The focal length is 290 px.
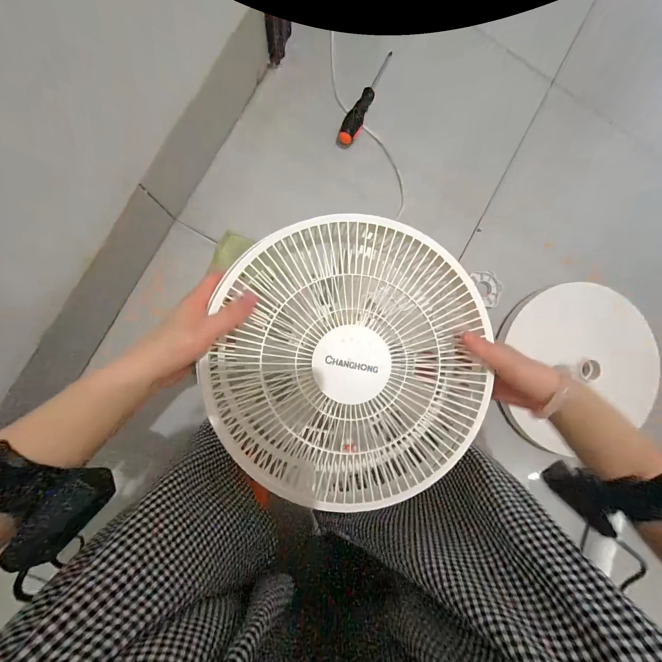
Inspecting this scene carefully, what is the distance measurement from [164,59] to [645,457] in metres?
0.692

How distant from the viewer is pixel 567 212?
0.624 m

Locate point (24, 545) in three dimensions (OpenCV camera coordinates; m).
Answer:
(-0.221, 0.155, 0.209)

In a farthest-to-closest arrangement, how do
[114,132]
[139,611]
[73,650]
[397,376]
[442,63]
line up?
[442,63]
[114,132]
[397,376]
[139,611]
[73,650]

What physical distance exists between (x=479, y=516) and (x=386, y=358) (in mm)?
177

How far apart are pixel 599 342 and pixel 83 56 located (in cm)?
84.3

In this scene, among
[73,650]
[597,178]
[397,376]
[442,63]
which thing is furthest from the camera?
[597,178]

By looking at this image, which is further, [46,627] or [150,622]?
[150,622]

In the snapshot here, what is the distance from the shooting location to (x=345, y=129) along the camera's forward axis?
502mm

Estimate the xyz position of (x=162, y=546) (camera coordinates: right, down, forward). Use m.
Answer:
(-0.133, 0.170, 0.228)

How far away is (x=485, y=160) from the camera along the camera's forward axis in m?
0.542

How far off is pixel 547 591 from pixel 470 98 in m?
0.694

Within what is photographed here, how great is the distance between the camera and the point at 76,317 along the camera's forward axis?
38.0 centimetres

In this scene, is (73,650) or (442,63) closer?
(73,650)

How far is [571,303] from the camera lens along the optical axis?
0.541 metres

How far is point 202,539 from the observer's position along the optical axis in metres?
0.263

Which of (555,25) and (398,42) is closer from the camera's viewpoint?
(398,42)

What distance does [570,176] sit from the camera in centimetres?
61.2

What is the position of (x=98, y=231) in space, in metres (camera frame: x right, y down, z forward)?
(-0.290, -0.124, 0.359)

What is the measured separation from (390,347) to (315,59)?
0.573 m

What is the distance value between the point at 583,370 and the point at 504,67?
553 millimetres

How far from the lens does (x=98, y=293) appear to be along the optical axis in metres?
0.403

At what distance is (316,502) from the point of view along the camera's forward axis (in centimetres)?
29.4
